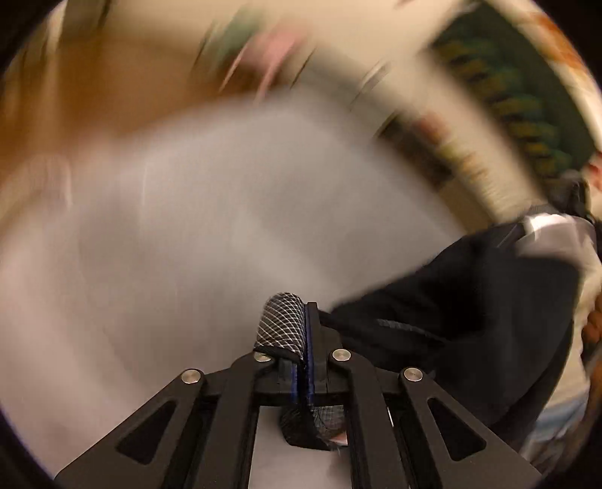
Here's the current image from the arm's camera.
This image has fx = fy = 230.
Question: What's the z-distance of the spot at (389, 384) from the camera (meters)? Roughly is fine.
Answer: 0.07 m

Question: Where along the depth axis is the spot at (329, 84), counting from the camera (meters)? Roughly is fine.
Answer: 1.19 m

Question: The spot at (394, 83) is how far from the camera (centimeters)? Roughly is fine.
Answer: 123 cm

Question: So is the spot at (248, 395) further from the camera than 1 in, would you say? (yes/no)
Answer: Yes

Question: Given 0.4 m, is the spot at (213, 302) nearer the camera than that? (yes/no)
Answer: Yes

